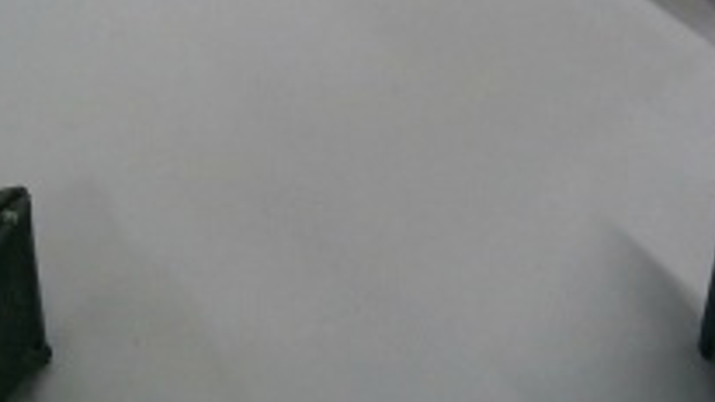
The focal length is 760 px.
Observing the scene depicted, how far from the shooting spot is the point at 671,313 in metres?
0.107

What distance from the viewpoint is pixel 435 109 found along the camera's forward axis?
4.74 inches

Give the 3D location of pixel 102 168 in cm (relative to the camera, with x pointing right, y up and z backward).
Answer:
(-3.9, 0.5, -11.2)

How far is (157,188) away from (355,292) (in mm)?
33

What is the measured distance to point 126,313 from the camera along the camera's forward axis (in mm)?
102

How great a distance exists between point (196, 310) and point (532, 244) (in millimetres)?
48

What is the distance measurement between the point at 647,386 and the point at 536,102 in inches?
1.81

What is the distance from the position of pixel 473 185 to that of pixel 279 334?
37 millimetres

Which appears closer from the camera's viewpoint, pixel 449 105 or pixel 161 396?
pixel 161 396

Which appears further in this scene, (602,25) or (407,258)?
(602,25)

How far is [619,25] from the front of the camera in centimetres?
13.1

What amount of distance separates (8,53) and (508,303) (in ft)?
0.291

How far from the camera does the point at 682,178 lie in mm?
117

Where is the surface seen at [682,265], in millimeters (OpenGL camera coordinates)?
(46, -9, -110)

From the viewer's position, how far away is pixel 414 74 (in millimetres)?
123

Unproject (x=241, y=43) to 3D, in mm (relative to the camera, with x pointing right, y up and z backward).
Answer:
(-20, 26, -125)

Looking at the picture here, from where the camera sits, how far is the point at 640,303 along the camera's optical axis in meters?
0.107

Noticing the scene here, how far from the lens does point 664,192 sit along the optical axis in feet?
0.380

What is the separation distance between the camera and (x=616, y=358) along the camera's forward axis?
4.05 inches

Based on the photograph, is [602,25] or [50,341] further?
[602,25]
